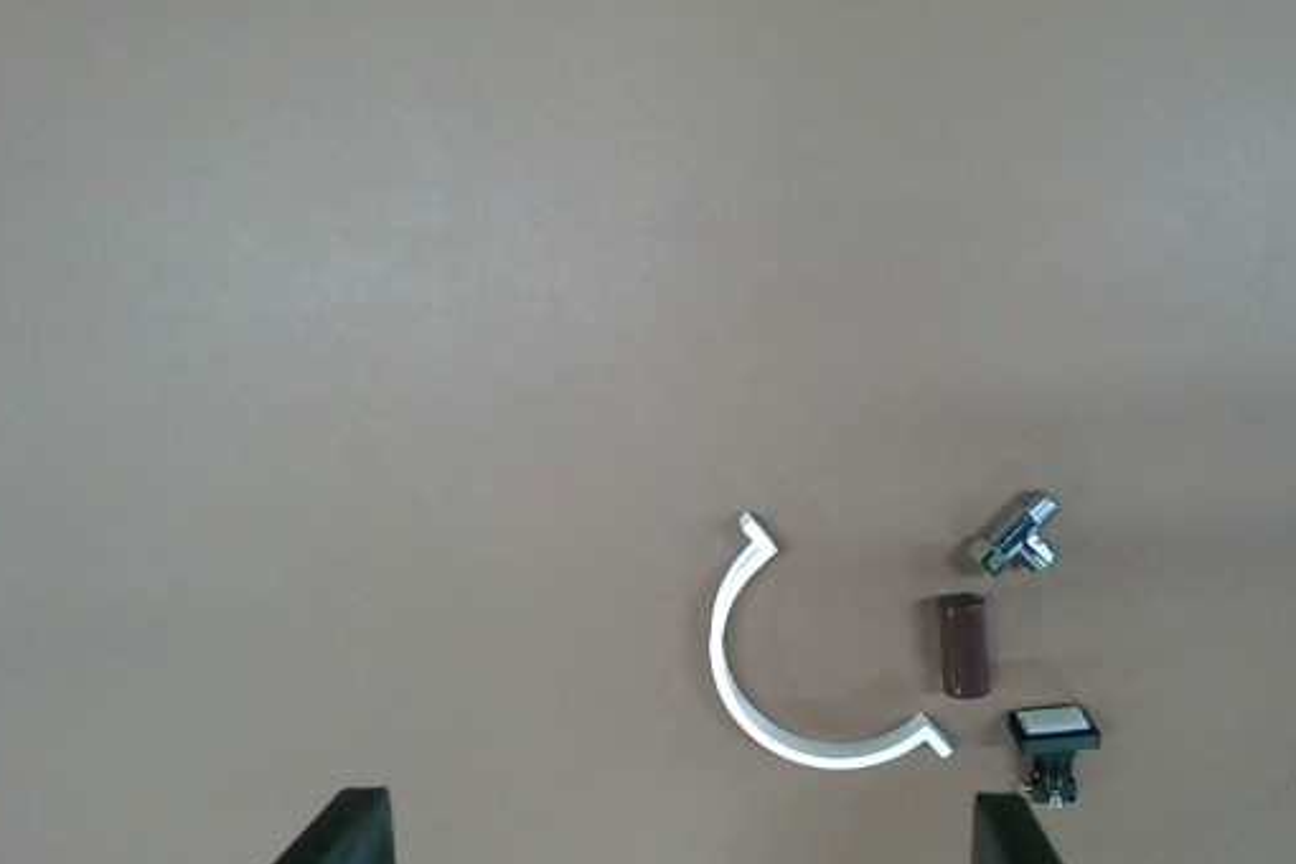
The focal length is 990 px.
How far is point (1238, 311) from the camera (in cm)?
60.2
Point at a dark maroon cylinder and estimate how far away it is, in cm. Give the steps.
Pixel: (966, 656)
Endpoints: (961, 593), (967, 697)
Size in the image = sqrt((967 - 961)**2 + (697 - 593)**2) = 104 px
Physical size ~ 6.5 cm
Distance from the camera = focal length * physical size / size in the image = 990 * 6.5 / 104 = 61.9 cm
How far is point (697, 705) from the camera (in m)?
0.640
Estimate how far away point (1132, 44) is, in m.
0.577
